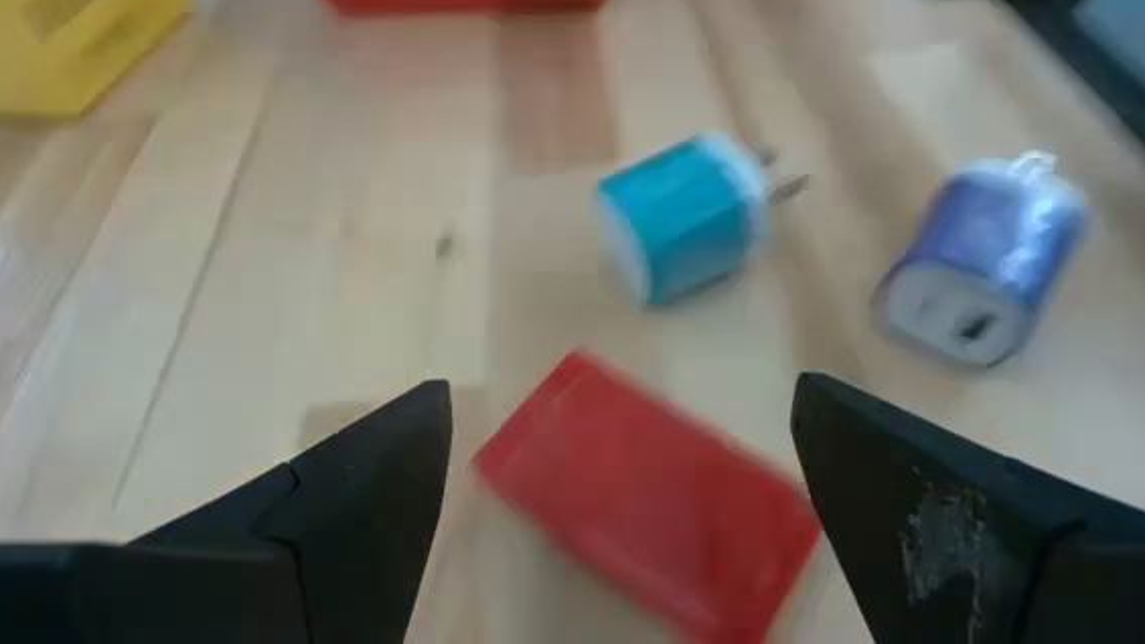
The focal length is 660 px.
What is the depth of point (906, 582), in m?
0.077
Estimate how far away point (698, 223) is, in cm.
15.2
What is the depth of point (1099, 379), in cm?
14.4
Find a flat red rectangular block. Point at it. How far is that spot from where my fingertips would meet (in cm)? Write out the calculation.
Where the fingertips would meet: at (630, 400), depth ≈ 11.0 cm
Flat red rectangular block: at (649, 493), depth ≈ 12.4 cm
Forward = object depth − fingertip depth = 12.4 − 11.0 = 1.4 cm
Right of the fingertips ≈ 0.5 cm
Down from the fingertips ≈ 2.0 cm
Distance = √(forward² + right² + down²) = √(1.4² + 0.5² + 2.0²) = 2.5 cm
